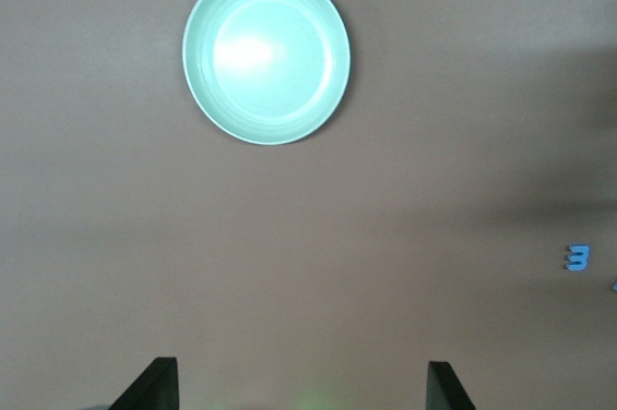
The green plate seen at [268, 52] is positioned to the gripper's left.
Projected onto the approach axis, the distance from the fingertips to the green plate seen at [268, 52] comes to 14.8 inches.
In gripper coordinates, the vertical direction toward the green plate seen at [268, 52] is up.
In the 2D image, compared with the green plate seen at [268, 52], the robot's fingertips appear lower.
